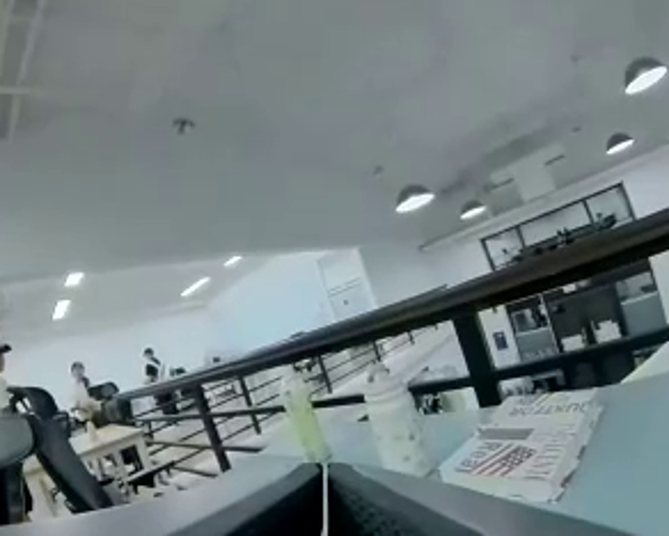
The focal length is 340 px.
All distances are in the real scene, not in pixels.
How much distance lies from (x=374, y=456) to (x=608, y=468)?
0.42 meters

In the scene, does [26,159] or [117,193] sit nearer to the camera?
[26,159]

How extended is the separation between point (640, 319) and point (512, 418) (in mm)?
8122

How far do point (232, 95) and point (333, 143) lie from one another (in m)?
1.82

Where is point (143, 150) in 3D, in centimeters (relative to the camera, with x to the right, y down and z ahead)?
(-195.2, -123.2, 321.8)

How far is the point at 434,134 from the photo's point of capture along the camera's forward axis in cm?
528.1

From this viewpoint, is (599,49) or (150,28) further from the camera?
(599,49)

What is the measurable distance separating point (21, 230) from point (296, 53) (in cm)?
294.6

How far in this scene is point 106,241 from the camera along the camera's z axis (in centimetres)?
292.2

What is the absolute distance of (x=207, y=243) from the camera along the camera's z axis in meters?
3.75

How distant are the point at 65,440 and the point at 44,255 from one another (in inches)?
85.13

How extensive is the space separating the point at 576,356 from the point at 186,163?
3.87 meters

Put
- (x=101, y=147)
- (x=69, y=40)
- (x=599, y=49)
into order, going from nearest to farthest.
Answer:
(x=69, y=40), (x=101, y=147), (x=599, y=49)

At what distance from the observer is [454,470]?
1.384ft

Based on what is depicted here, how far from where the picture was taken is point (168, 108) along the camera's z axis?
310.1 centimetres

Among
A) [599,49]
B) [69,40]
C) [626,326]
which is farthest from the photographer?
[626,326]

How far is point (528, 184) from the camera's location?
5.77 metres

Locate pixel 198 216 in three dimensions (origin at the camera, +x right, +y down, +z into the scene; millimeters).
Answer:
(-1504, -581, 3677)

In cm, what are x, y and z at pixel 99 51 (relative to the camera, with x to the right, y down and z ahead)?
(-181.7, -172.2, 217.7)

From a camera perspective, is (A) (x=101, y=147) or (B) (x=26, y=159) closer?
(B) (x=26, y=159)

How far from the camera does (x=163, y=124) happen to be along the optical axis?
3.29 meters

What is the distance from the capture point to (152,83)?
8.968 feet

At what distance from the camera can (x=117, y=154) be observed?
3.03 metres
